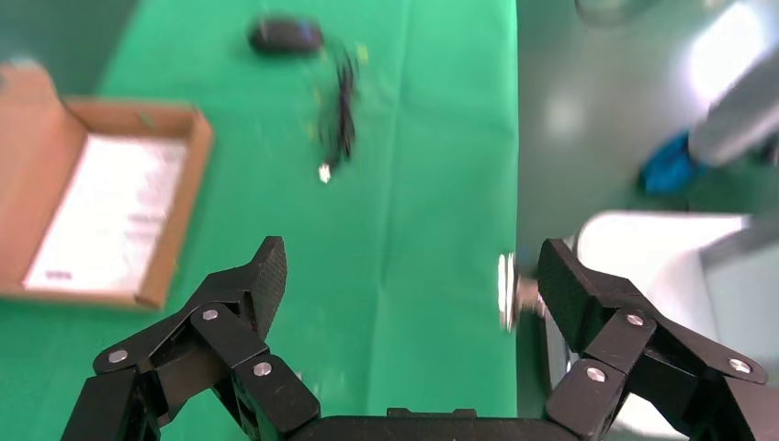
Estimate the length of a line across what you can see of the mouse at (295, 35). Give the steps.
Actual size ≈ 9.9 cm
Edge pixels: (249, 35), (321, 35)
Size in the image = 321 − 249 = 72 px
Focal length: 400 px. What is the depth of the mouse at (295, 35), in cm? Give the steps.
Distance from the camera = focal length × actual size ÷ size in the image = 400 × 9.9 ÷ 72 = 55.0 cm
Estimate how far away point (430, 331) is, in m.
0.415
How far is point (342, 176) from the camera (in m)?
0.484
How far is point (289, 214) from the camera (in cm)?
46.7
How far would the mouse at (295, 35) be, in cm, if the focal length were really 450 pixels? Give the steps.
Distance from the camera = focal length × actual size ÷ size in the image = 450 × 9.9 ÷ 72 = 61.9 cm
